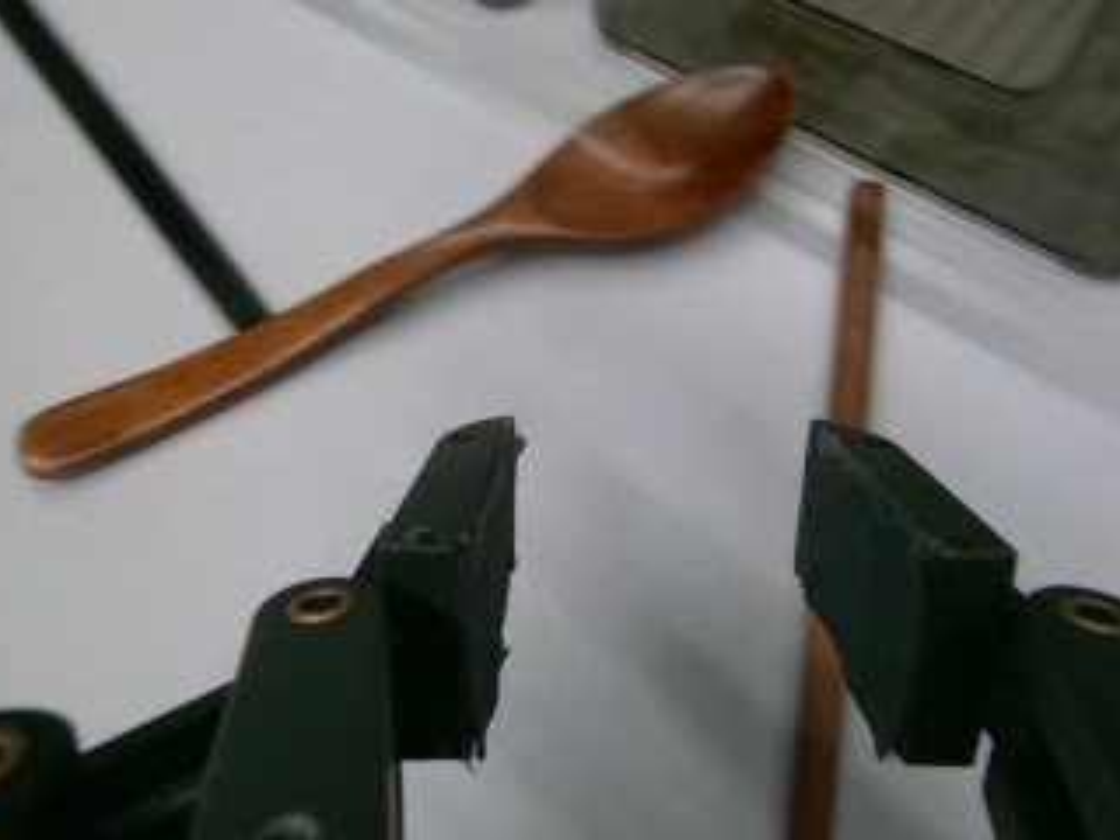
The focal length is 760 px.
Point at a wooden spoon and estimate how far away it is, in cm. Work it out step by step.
Position in the image: (670, 155)
Opposite edges: (24, 445), (791, 104)
Span in the image = √((791 − 24)² + (445 − 104)²) = 839 px
Real span ≈ 17.9 cm
Depth = focal length × real span / span in the image = 760 × 17.9 / 839 = 16.2 cm
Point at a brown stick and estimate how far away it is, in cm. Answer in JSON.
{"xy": [817, 719], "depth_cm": 12.2}
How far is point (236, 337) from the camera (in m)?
0.166
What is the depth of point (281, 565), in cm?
14.3
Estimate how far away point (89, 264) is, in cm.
18.6
